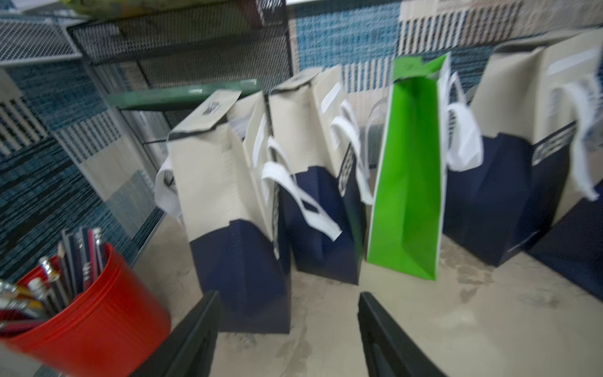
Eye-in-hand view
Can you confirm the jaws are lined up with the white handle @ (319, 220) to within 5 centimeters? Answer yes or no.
No
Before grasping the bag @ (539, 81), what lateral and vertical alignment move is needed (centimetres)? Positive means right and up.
(25.8, 7.7)
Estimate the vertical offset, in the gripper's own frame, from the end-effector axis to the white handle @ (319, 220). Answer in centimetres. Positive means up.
-5.6
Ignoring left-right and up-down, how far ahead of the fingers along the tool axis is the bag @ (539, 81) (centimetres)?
17.8
